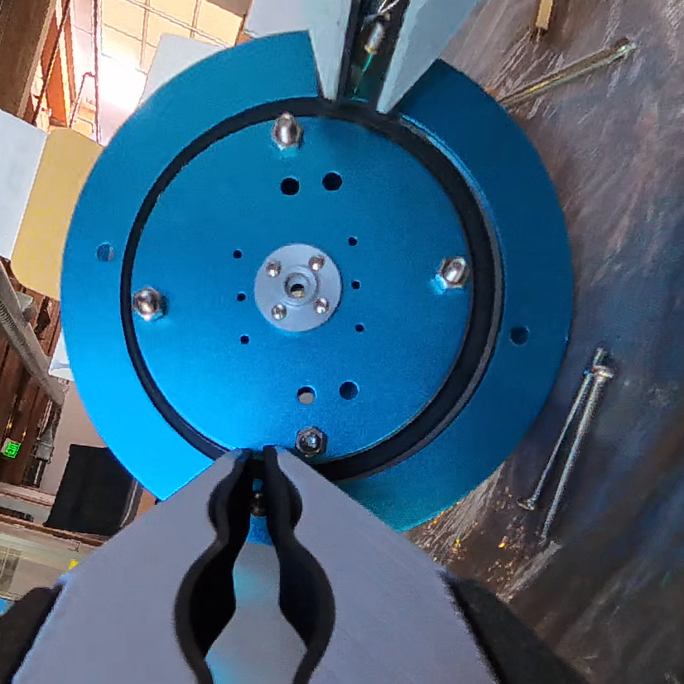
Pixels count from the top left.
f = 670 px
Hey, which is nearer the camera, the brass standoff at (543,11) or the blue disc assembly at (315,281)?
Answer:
The closer one is the blue disc assembly.
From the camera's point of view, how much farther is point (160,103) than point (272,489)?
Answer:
Around 0.052 m deeper.
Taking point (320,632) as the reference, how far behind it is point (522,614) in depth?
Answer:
The gap is 0.056 m.
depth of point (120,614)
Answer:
Roughly 0.080 m from the viewpoint.
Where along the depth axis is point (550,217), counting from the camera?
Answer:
Roughly 0.167 m from the viewpoint.
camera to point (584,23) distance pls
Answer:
0.227 m from the camera.
